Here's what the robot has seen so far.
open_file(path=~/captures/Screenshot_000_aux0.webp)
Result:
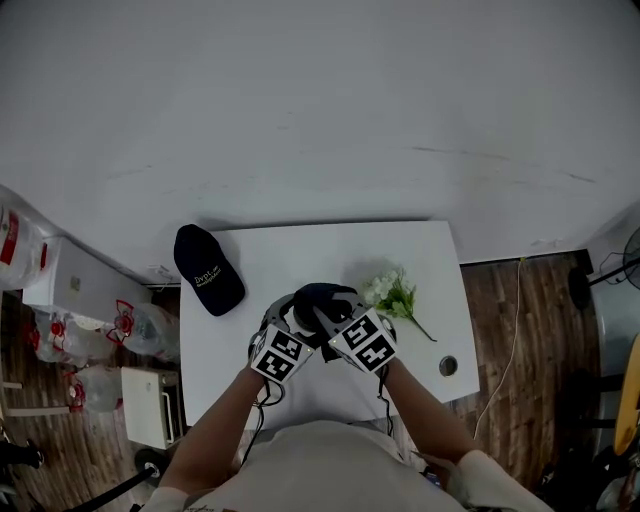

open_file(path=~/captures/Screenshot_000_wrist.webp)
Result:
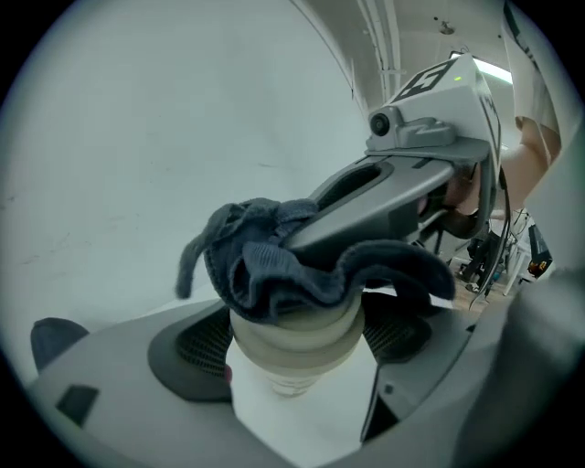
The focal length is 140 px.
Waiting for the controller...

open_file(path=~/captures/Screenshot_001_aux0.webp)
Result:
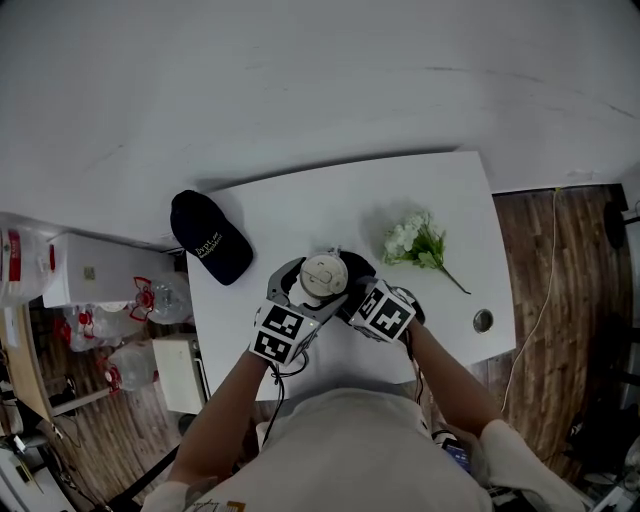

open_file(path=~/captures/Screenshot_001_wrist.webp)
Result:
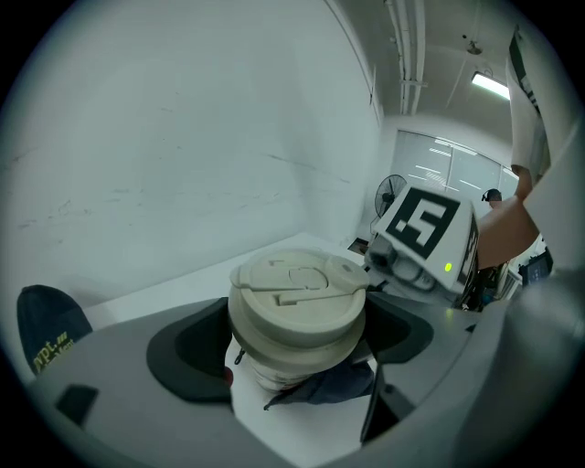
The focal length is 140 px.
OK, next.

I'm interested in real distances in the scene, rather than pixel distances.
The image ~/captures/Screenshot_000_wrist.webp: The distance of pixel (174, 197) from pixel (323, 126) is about 82.0 centimetres.
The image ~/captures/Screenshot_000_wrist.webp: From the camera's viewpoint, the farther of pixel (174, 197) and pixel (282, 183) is pixel (282, 183).
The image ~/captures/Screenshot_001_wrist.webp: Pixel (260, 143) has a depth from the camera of 38.1 centimetres.
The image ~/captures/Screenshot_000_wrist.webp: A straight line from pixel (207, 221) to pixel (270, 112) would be 43.5 centimetres long.
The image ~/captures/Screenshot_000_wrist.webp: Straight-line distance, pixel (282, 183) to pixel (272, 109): 29.1 centimetres.
